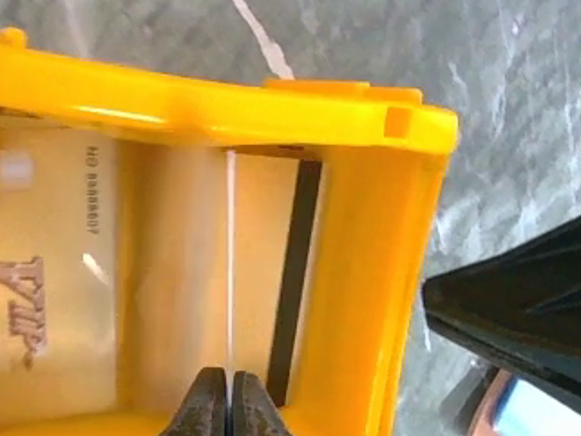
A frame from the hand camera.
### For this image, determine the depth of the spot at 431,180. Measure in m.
It's 0.203 m away.

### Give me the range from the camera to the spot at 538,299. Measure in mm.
221 mm or so.

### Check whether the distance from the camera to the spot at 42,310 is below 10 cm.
Nope.

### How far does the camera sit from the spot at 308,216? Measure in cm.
It's roughly 22.9 cm from the lens.

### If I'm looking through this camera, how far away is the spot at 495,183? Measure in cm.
The camera is 28.6 cm from the spot at 495,183.

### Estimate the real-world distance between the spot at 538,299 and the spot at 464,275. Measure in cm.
2.6 cm

